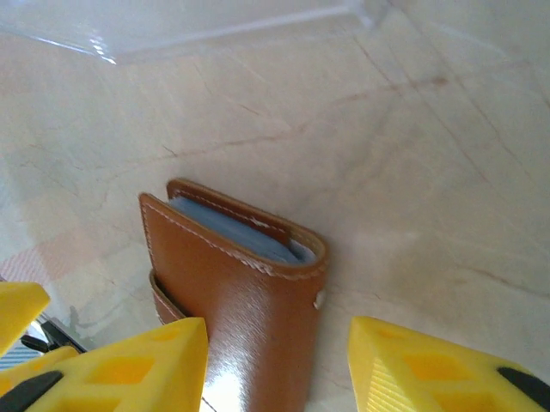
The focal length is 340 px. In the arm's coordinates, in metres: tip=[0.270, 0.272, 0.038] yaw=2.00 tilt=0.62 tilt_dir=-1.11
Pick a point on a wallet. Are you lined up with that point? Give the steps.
Wallet: at (237, 266)
Where the gripper would land, going straight down: (289, 319)
Offset right in the image ≈ -0.017 m
Offset up in the image ≈ 0.013 m
Image right, in the arm's axes = (cos(yaw), sin(yaw)) = (cos(2.00), sin(2.00)) = (-0.416, 0.909)
Image up, in the arm's axes = (-sin(yaw), cos(yaw)) = (-0.909, -0.416)
Move = offset right * image right + offset up * image up = -0.017 * (-0.416, 0.909) + 0.013 * (-0.909, -0.416) = (-0.005, -0.021) m
Target = tip + move = (0.270, 0.272) + (-0.005, -0.021) = (0.265, 0.251) m
Length of the move = sqrt((-0.005)^2 + (-0.021)^2) = 0.022 m
Lined up (within 0.02 m)? 0.022 >= 0.02, so no
